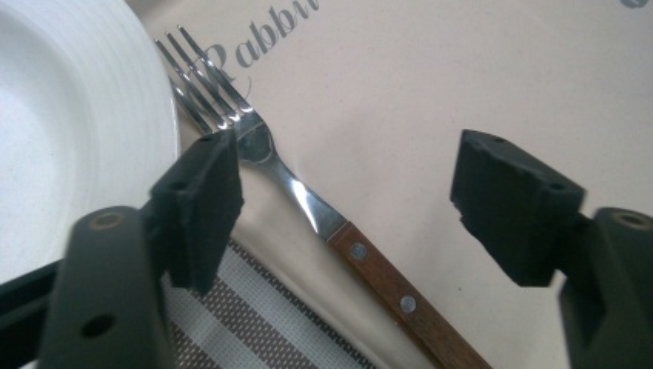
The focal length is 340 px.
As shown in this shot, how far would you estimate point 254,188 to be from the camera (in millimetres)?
141

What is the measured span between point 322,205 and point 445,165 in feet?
0.203

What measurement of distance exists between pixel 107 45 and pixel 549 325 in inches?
8.19

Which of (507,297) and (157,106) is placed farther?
(507,297)

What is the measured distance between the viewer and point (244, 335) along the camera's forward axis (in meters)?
0.128

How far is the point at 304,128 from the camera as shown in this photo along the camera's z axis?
0.151 m

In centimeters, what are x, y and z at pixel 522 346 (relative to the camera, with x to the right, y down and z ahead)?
(8.2, 6.8, 13.8)

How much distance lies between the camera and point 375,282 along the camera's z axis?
0.411 ft

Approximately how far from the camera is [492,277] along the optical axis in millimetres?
144

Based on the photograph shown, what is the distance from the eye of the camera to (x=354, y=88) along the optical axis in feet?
0.525

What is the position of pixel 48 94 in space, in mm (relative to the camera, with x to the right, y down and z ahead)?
(-108, -35, 128)

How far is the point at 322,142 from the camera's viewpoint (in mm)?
151

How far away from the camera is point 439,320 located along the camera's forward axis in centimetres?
12.5

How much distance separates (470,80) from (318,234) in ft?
0.360

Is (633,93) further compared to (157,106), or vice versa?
(633,93)

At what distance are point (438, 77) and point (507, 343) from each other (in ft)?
0.410

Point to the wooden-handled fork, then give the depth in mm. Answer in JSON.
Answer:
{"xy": [308, 203], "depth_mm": 140}

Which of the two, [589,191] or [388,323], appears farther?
[589,191]
